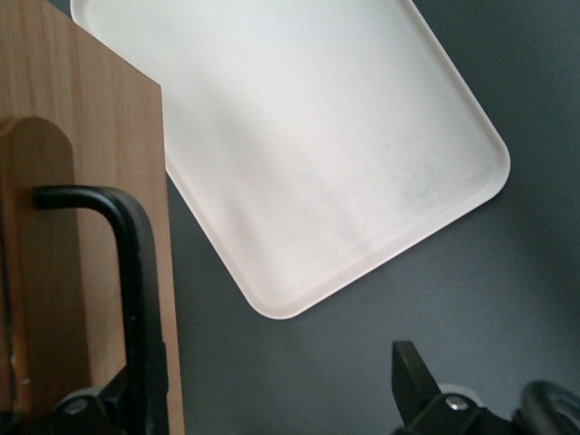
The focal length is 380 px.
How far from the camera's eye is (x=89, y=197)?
0.114 m

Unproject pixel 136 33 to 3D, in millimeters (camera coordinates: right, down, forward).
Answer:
(-148, -177, 365)

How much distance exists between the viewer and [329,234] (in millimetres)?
351

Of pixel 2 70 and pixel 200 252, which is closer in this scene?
pixel 2 70

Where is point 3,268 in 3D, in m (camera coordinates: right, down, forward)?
(-0.081, 0.015, 0.108)

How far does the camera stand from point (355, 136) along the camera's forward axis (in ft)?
1.122

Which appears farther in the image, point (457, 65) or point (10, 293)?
point (457, 65)

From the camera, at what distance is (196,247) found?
373mm

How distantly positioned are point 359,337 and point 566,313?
0.610 ft

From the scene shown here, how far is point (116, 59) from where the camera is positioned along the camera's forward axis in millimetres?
176

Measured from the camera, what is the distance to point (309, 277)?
357 mm

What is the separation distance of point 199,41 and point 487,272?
342mm

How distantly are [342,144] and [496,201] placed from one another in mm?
146

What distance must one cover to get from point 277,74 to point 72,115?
237mm

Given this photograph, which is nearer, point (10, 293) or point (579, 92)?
point (10, 293)

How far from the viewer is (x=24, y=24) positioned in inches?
4.85

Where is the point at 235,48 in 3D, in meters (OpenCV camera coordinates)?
(-0.051, -0.158, 0.353)

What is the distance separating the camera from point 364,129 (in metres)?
0.340

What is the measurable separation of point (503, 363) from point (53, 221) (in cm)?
37.1

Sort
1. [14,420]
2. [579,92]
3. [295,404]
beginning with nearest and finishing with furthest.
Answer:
1. [14,420]
2. [579,92]
3. [295,404]

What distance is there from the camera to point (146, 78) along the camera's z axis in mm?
206

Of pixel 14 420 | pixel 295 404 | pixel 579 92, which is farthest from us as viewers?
pixel 295 404

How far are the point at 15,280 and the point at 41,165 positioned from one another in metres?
0.037
